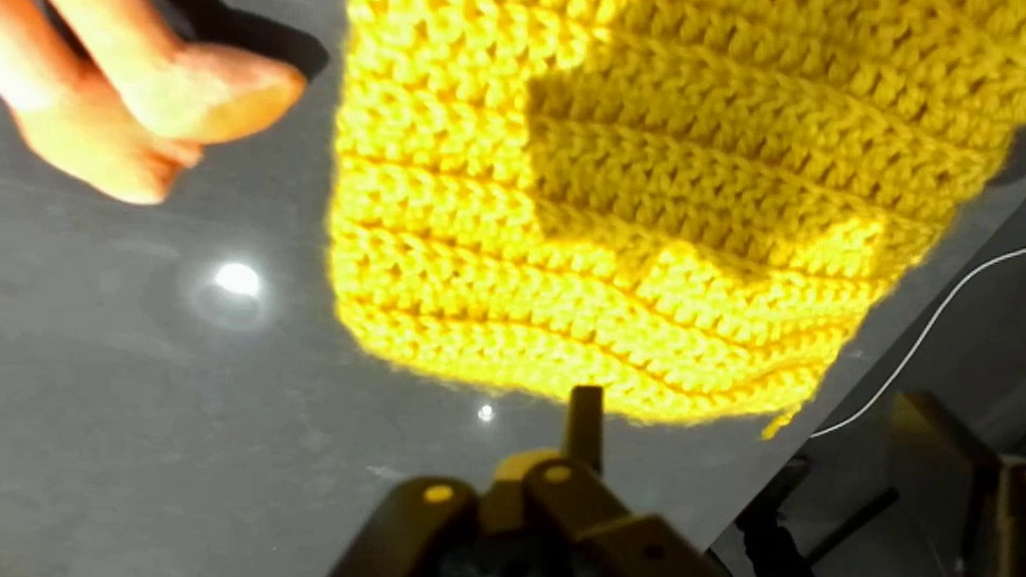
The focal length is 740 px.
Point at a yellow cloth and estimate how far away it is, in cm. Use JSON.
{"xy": [657, 175], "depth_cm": 18.8}
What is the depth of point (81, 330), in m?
0.24
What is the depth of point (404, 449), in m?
0.30
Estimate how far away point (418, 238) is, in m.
0.19
